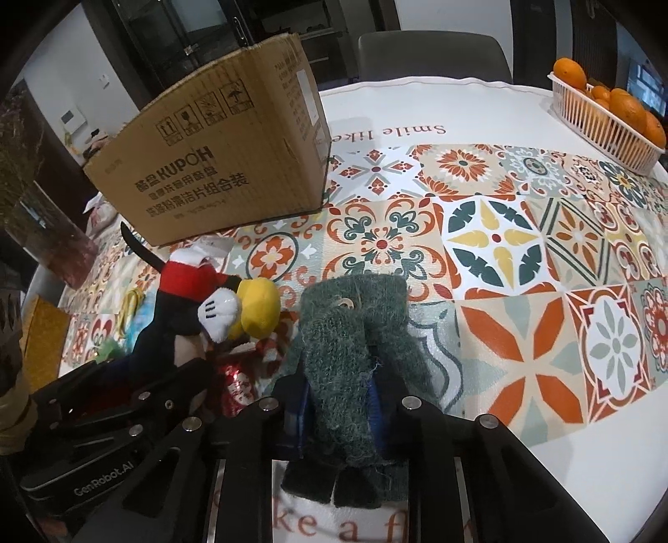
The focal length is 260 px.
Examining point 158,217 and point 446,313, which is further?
point 158,217

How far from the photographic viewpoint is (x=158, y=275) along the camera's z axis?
24.5 centimetres

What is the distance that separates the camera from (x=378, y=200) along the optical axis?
213 millimetres

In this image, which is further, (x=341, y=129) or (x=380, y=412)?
(x=341, y=129)

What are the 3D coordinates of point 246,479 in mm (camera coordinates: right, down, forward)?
(-22, 46, 46)

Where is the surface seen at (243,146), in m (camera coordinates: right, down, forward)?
(-0.069, -0.102, 0.157)

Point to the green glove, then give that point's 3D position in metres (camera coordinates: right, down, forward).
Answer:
(355, 334), at (0.008, 0.020, 0.109)

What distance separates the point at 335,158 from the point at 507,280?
8.52 inches

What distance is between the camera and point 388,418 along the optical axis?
2.89 inches

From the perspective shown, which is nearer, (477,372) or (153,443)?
(153,443)

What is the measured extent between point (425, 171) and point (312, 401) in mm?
222

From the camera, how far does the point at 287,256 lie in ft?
0.675

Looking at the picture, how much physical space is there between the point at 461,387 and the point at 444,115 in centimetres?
33.6

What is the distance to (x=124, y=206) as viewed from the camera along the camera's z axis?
20.0 centimetres

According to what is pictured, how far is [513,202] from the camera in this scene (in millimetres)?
179

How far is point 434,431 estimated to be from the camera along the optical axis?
0.062m

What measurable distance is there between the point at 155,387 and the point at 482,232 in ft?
0.761

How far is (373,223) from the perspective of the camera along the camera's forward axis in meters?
0.201
